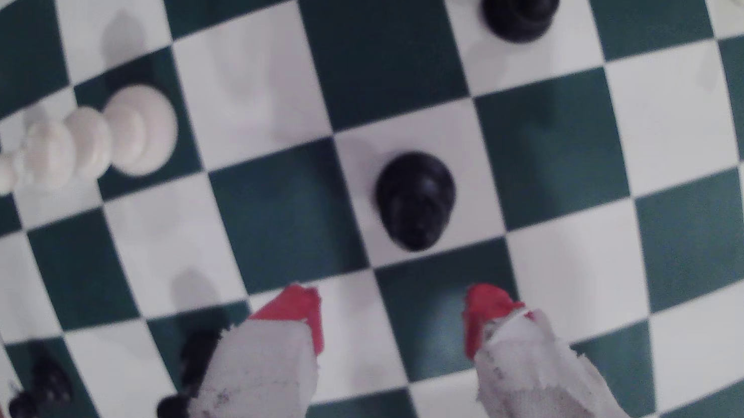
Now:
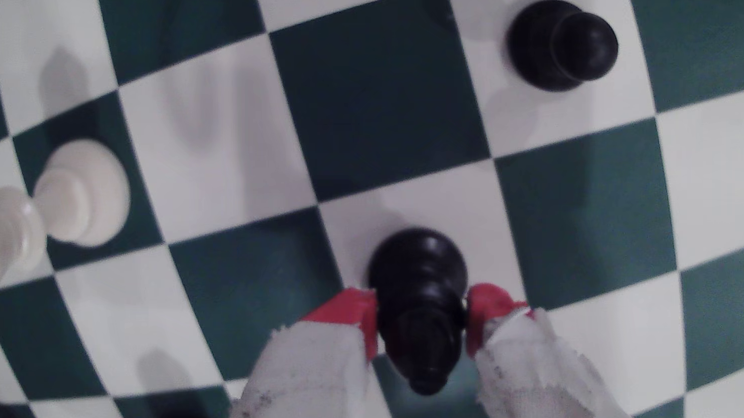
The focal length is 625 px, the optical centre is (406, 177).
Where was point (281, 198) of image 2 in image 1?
[303, 130]
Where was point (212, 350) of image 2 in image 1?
[239, 266]
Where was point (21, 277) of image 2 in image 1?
[70, 209]
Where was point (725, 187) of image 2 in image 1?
[669, 126]
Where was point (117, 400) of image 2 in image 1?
[149, 322]
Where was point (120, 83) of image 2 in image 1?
[174, 39]
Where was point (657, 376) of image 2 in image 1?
[620, 299]
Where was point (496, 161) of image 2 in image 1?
[474, 99]
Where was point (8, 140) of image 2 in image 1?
[69, 89]
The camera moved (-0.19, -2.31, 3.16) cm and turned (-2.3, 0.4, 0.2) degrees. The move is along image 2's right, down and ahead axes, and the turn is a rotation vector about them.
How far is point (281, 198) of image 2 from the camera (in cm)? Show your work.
Same point in image 1: (303, 130)
Lens distortion: small
With the camera's turn undone = (303, 130) rotated by (2.3, -0.4, -0.2) degrees = (298, 105)
Parallax in y = 105 - 198 = -93 px
Pixels from centre = 105 - 177 = -72 px
Depth = (focal length * move down - pixels from centre * move ahead) / parallax = (625 * (-2.31) - (-72) * 3.16) / (-93) = (-1443.75 - (-227.52)) / (-93) = -1216.23 / (-93) = 13.1 cm
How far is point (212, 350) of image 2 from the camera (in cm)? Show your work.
Same point in image 1: (239, 266)
Lens distortion: too large to triangulate
Depth ~ 13.5 cm
